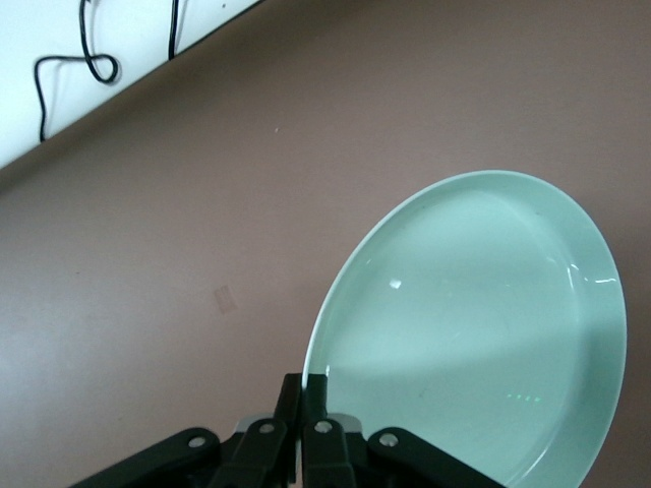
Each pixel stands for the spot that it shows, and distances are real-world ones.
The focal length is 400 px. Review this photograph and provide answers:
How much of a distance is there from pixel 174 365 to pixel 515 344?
42.5 cm

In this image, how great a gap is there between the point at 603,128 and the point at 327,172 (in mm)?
230

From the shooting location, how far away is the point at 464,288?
0.511ft

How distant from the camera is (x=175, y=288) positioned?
0.468 m

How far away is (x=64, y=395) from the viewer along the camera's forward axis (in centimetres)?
56.3

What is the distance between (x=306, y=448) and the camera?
0.347ft

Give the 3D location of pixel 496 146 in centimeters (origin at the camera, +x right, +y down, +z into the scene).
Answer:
(14.0, -8.5, 32.8)

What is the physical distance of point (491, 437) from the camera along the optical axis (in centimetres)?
16.8

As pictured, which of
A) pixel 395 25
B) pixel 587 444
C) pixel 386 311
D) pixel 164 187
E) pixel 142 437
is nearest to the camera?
pixel 386 311

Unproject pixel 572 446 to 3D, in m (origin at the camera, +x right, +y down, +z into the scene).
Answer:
(0.107, 0.087, 0.171)

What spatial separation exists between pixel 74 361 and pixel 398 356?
0.563 meters

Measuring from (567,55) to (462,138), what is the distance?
96mm

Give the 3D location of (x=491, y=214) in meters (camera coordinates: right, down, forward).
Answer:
(0.065, -0.014, 0.156)

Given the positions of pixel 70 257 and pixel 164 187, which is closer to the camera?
pixel 164 187

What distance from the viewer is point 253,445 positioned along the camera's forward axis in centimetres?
10.8

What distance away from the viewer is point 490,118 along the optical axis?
0.327 metres

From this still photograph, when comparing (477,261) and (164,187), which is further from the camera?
(164,187)

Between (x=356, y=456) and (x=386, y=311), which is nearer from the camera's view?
(x=356, y=456)

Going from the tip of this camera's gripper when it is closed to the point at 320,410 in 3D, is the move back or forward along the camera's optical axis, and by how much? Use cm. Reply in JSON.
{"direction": "back", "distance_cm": 3.2}

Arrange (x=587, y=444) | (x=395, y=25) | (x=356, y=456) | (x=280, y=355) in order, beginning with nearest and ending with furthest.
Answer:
(x=356, y=456)
(x=587, y=444)
(x=395, y=25)
(x=280, y=355)

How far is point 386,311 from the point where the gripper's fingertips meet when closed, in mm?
52

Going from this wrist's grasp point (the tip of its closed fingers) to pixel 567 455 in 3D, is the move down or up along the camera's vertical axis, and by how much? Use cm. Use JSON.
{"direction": "down", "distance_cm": 2.9}

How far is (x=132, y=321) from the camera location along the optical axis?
1.637 ft

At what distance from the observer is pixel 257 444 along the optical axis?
0.109 m

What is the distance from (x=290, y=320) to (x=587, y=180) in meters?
0.296

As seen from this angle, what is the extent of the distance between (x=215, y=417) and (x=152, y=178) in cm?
29.3

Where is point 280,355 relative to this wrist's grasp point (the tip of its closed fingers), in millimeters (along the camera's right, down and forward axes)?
(-42, 52, 258)
